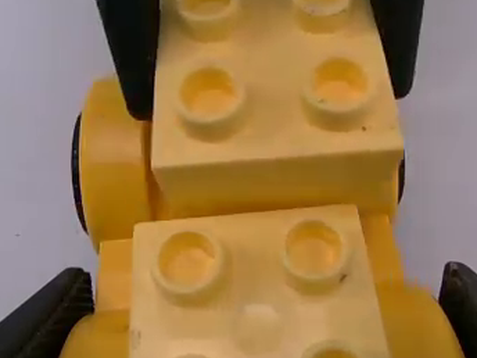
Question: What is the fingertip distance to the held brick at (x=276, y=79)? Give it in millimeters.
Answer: 41

